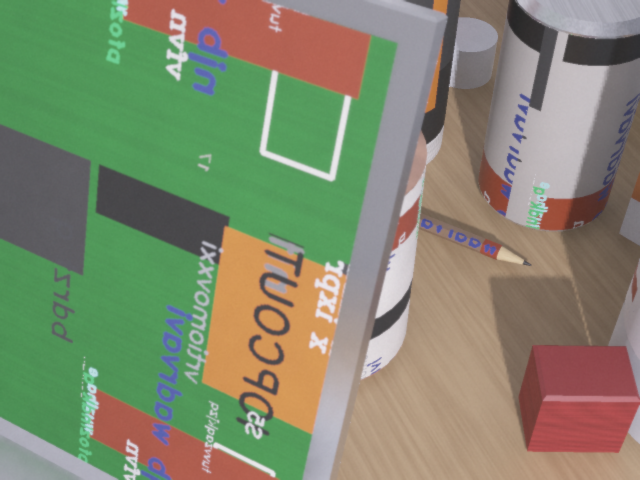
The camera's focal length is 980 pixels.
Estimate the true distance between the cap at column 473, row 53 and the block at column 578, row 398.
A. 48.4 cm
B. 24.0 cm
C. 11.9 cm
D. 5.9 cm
B. 24.0 cm
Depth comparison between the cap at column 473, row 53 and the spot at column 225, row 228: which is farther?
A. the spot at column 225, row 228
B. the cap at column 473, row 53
B. the cap at column 473, row 53
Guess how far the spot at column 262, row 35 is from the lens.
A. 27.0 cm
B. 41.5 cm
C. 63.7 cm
A. 27.0 cm
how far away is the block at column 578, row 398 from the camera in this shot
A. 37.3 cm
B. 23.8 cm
A. 37.3 cm
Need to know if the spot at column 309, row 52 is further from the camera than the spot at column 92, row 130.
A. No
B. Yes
A. No
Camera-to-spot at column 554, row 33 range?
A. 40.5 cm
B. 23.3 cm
A. 40.5 cm
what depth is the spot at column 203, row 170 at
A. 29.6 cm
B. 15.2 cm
A. 29.6 cm
